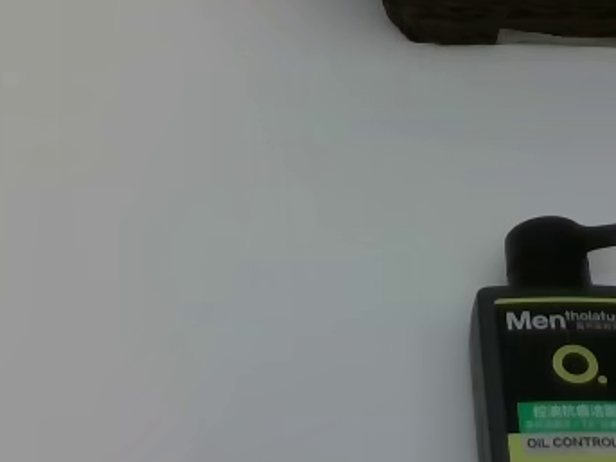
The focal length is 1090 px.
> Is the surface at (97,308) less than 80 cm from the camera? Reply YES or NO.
YES
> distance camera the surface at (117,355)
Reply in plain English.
From the lens, the surface at (117,355) is about 44.1 cm away.
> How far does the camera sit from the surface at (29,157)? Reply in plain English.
From the look of it, the surface at (29,157) is 50.8 cm from the camera.
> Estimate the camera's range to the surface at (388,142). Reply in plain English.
The surface at (388,142) has a depth from the camera of 50.7 cm.
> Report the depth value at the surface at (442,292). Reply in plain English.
The camera is separated from the surface at (442,292) by 45.4 cm.
